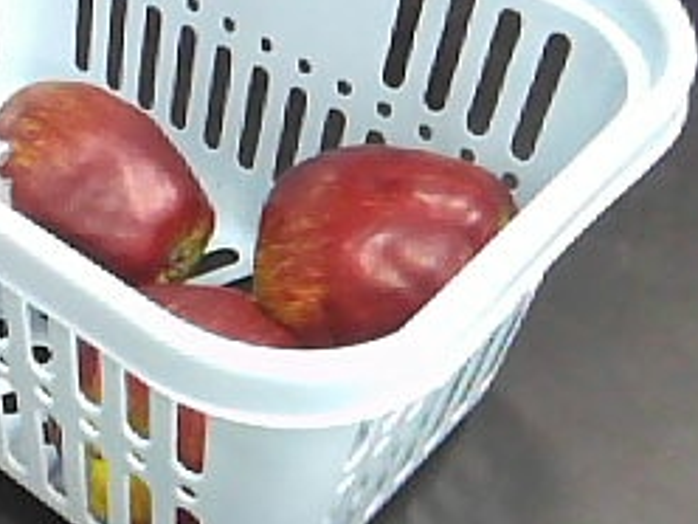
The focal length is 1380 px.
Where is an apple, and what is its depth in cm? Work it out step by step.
Position in the image: (367, 226)
Endpoints: (276, 317), (441, 152)
Size in the image = sqrt((441 - 276)^2 + (317 - 152)^2) = 233 px
Physical size ≈ 7.0 cm
Depth = focal length * physical size / size in the image = 1380 * 7.0 / 233 = 41.5 cm
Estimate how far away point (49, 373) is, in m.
0.36
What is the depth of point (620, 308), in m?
0.50
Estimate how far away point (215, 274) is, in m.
0.49
